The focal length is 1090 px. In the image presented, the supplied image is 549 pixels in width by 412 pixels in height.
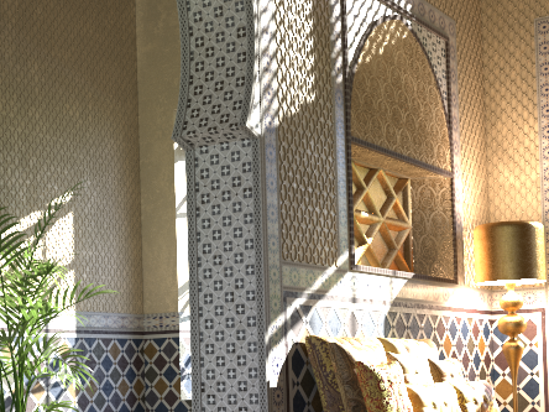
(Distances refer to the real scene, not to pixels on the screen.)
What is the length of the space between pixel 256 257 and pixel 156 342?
699cm

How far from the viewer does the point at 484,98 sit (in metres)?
12.9

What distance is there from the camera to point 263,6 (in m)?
8.81

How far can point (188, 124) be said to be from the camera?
28.5ft

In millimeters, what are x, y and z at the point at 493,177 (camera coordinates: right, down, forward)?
(2528, -317, 12771)

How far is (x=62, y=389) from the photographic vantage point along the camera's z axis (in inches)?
537

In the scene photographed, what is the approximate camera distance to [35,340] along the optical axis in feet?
37.6

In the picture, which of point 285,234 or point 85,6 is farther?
point 85,6

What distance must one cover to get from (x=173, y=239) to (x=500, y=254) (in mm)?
5220

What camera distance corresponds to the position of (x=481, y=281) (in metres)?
11.5

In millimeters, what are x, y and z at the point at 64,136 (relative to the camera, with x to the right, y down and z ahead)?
(-2695, -878, 14260)

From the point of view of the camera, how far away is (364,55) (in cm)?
1027

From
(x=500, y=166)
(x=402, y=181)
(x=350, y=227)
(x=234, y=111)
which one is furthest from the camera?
(x=500, y=166)

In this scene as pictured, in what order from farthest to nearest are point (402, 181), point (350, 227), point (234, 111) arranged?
1. point (402, 181)
2. point (350, 227)
3. point (234, 111)

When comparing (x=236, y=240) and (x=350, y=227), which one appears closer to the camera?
(x=236, y=240)

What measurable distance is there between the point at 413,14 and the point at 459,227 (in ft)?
7.52

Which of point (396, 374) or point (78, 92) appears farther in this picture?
point (78, 92)

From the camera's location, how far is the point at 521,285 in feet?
40.8

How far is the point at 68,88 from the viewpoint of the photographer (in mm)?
14429

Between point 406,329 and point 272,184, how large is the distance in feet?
8.65

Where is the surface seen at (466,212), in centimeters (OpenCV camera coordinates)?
(212, 8, 1214)

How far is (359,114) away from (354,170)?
64 cm

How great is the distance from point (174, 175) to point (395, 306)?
5.62 m
